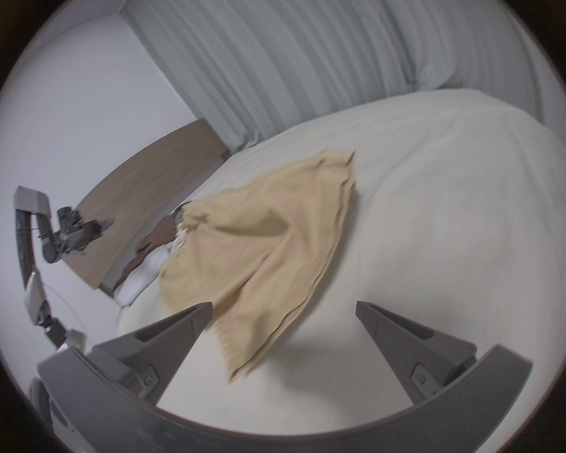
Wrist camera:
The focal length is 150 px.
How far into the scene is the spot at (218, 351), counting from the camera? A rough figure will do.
About 13 centimetres.
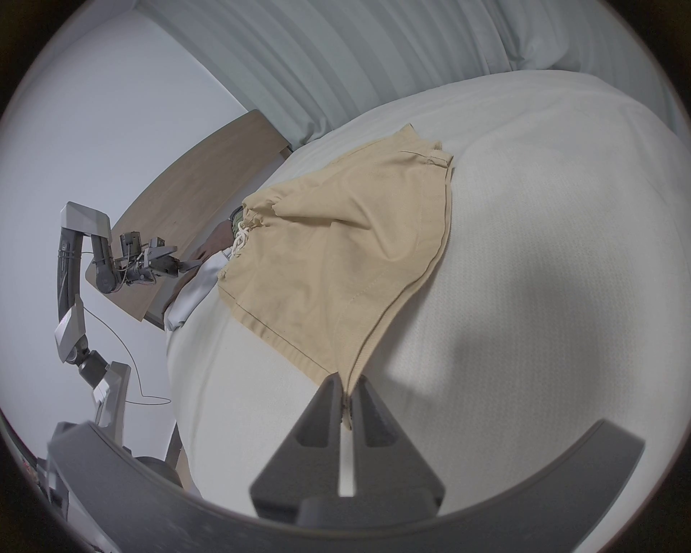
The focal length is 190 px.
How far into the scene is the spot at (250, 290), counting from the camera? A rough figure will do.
About 23 centimetres.
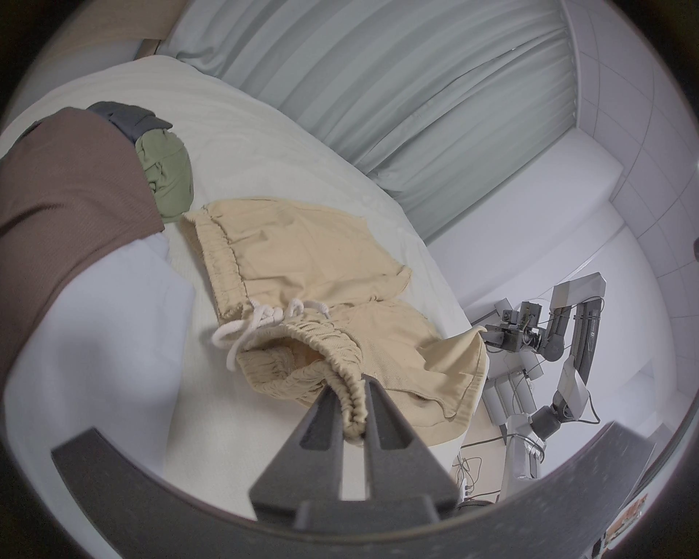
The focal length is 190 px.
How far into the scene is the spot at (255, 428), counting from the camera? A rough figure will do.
About 12 centimetres.
